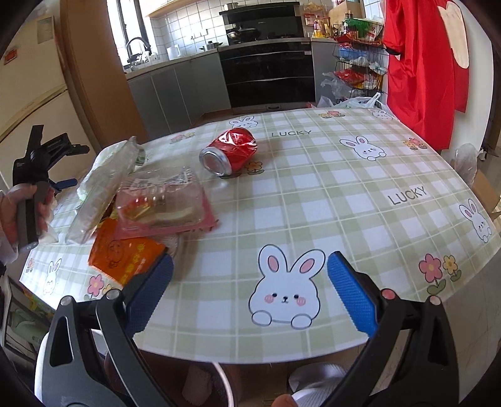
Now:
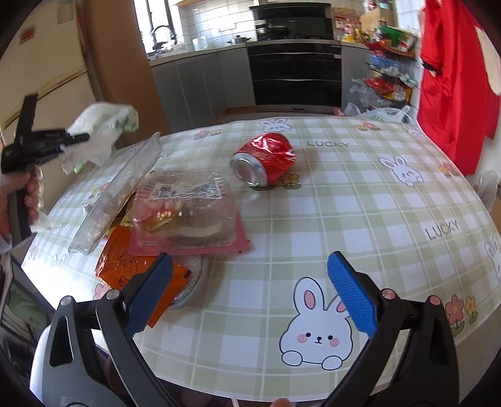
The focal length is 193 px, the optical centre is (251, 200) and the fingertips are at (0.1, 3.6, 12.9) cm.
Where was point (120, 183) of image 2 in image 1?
[105, 181]
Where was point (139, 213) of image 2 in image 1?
[122, 204]
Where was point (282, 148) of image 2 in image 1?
[245, 140]
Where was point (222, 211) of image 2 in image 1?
[190, 194]
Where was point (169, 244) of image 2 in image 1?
[148, 226]
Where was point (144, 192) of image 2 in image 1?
[125, 187]
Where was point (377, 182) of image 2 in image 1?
[337, 160]
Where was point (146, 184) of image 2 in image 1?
[127, 180]
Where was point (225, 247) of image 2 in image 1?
[196, 225]
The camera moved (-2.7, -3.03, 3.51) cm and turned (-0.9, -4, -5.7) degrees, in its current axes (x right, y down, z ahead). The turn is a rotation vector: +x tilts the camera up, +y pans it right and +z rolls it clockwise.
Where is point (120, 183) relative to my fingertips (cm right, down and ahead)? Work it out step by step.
Same point in image 1: (105, 181)
Lens distortion: too large to triangulate
Estimated depth ≈ 18.6 cm
Right of the camera ≈ -15.1 cm
Down from the camera ≈ -1.9 cm
From the fingertips = (right, down, depth) - fingertips = (-15.1, -1.9, 18.6) - (0.1, 3.6, 12.9) = (-15.2, -5.5, 5.7) cm
Is that point where the fingertips would close? no
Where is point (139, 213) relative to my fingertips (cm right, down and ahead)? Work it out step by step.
Same point in image 1: (122, 204)
Lens distortion: too large to triangulate
Estimated depth ≈ 20.2 cm
Right of the camera ≈ -13.3 cm
Down from the camera ≈ 1.6 cm
From the fingertips = (right, down, depth) - fingertips = (-13.3, 1.6, 20.2) - (0.1, 3.6, 12.9) = (-13.4, -2.0, 7.3) cm
Is that point where the fingertips would close? no
